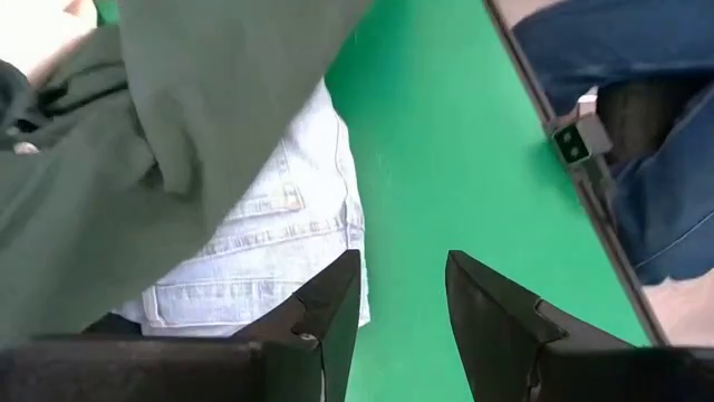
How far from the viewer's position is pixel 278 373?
0.133ft

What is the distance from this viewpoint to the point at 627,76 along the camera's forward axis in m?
0.656

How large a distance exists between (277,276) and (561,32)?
2.157 feet

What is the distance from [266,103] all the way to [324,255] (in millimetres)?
145

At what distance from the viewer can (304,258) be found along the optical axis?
1.090ft

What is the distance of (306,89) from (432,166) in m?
0.174

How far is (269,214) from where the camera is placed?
32.7 centimetres

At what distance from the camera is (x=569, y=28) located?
641mm

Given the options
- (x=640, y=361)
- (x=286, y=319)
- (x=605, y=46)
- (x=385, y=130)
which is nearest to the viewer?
(x=640, y=361)

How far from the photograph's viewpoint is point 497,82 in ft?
1.470

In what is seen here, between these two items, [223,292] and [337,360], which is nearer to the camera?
[337,360]

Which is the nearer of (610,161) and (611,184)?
(611,184)

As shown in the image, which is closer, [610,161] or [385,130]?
[385,130]

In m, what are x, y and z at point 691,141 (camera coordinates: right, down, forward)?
(0.548, -0.105, 0.591)

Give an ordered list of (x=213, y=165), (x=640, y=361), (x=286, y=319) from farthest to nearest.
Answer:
1. (x=213, y=165)
2. (x=286, y=319)
3. (x=640, y=361)

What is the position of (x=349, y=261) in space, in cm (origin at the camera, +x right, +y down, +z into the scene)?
(-0.3, 1.5, 9.5)

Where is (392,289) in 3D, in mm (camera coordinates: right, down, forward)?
(35, 93, 396)

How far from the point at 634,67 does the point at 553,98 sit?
134 millimetres

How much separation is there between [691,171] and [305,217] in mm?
645

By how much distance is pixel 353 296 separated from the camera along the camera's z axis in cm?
8.8

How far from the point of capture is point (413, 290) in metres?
0.396

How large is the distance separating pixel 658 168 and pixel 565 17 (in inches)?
12.30

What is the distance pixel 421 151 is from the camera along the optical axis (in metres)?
0.428
